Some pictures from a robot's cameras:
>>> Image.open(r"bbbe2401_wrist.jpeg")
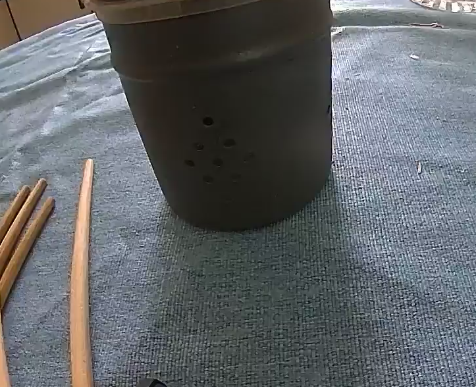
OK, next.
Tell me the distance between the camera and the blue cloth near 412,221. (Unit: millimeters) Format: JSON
{"answer_mm": 142}

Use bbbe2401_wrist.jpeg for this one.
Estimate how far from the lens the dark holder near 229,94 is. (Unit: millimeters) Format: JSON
{"answer_mm": 115}

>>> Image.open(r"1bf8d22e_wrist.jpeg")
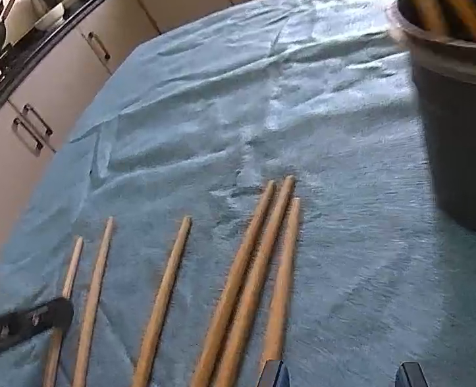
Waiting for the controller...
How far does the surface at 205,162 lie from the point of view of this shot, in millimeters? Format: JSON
{"answer_mm": 294}

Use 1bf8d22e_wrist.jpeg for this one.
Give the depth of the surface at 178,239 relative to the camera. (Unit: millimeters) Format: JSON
{"answer_mm": 248}

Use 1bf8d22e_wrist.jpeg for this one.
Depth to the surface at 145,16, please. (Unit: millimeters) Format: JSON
{"answer_mm": 1559}

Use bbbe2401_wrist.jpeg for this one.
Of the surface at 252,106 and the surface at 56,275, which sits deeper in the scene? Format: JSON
{"answer": "surface at 56,275"}

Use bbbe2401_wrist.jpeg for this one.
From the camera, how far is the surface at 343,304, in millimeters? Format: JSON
{"answer_mm": 123}

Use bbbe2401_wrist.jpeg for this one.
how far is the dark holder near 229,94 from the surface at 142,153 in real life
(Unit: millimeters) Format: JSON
{"answer_mm": 104}

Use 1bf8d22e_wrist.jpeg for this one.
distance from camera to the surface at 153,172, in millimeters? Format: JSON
{"answer_mm": 322}

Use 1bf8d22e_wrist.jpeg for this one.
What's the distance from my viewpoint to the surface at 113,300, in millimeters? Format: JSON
{"answer_mm": 248}

